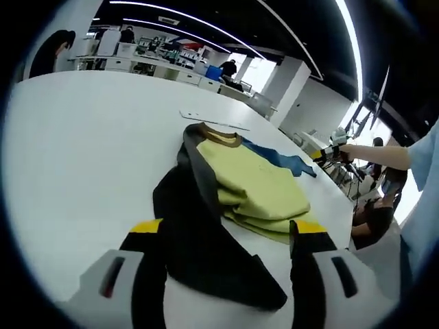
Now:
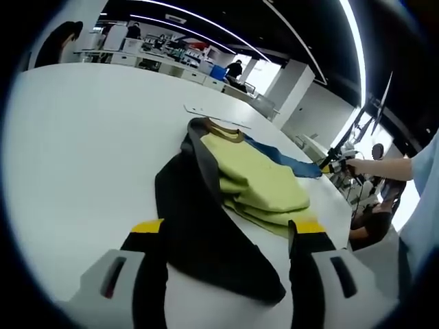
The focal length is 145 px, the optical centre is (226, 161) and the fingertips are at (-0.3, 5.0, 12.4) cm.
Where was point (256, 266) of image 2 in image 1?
[256, 277]
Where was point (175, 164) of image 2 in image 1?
[172, 179]
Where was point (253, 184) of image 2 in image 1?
[252, 194]
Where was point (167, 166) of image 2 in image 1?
[163, 181]
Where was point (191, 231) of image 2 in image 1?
[190, 246]
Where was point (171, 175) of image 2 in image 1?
[168, 189]
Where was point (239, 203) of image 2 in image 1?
[239, 214]
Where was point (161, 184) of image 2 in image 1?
[159, 199]
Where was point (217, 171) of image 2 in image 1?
[215, 182]
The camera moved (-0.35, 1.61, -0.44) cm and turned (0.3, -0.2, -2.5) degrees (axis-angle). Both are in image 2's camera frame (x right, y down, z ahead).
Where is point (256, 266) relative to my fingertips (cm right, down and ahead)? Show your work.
In image 1: (256, 277)
Lens distortion: too large to triangulate
Depth ~ 12.3 cm
Right of the camera ~ 3.2 cm
Down from the camera ~ 11.4 cm
Offset = (right, down, depth) - fingertips = (3.2, 11.4, 12.3) - (-0.3, 5.0, 12.4) = (3.5, 6.4, -0.1) cm
Between the fingers? no
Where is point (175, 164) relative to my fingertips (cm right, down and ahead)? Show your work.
In image 1: (172, 179)
Lens distortion: small
Without the rotation = (172, 179) rotated by (-0.3, 0.2, 2.5) degrees = (172, 177)
Parallax in y = 177 - 164 = 13 px
Pixels from centre = 177 - 161 = 16 px
Depth = (focal length * move down - pixels from centre * move ahead) / parallax = (145 * 1.61 - 16 * (-0.44)) / 13 = (233.45 - (-7.04)) / 13 = 240.49 / 13 = 18.5 cm
Right of the camera ~ -6.7 cm
Down from the camera ~ 0.5 cm
Offset = (right, down, depth) - fingertips = (-6.7, 0.5, 18.5) - (-0.3, 5.0, 12.4) = (-6.4, -4.5, 6.1) cm
Between the fingers? no
